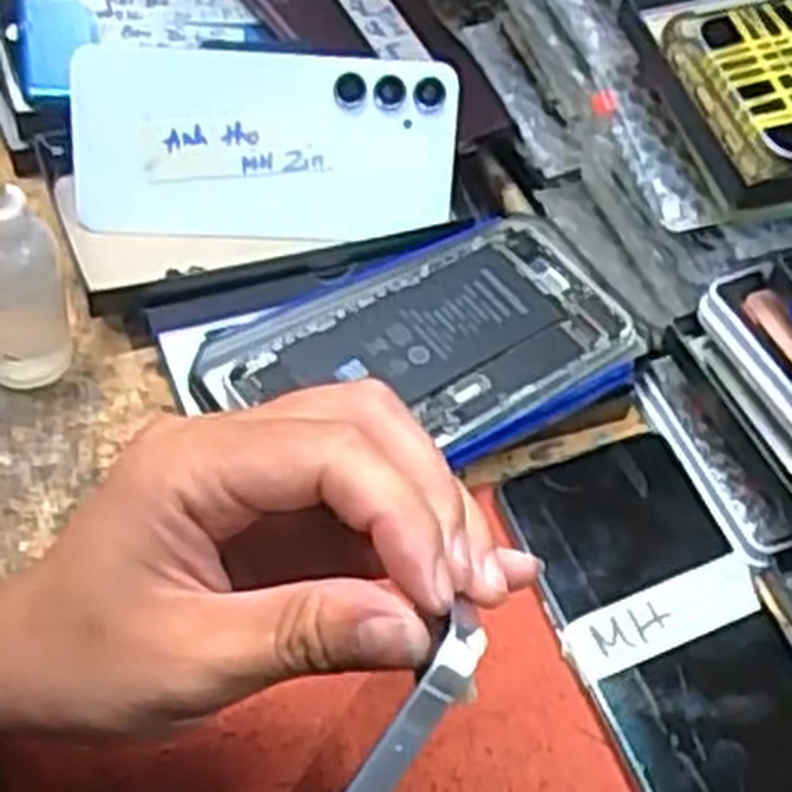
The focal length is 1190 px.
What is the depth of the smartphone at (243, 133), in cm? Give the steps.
Edges: (70, 135), (455, 160)
Real size across the view: about 16.6 cm
Size in pixels = sqrt((455 - 70)^2 + (160 - 135)^2) = 386 px
Distance = focal length * real size / size in pixels = 1190 * 16.6 / 386 = 51.2 cm
